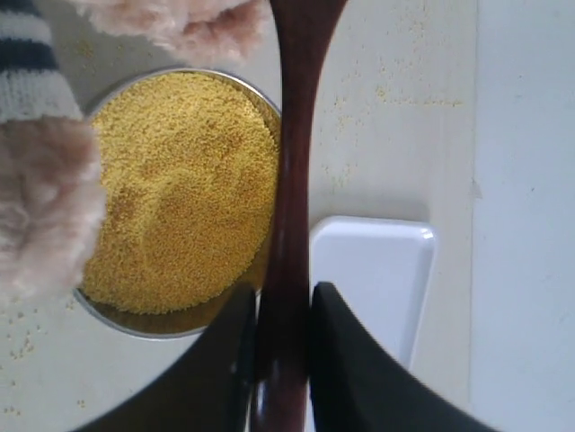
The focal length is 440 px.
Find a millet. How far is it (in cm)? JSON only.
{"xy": [180, 190], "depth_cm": 25.1}
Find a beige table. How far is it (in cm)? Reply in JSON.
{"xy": [377, 108], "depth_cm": 40.1}
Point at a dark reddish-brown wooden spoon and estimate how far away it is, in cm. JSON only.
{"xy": [293, 180], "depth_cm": 10.6}
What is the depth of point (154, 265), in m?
0.242
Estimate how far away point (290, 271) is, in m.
0.103
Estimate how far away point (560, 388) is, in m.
0.518
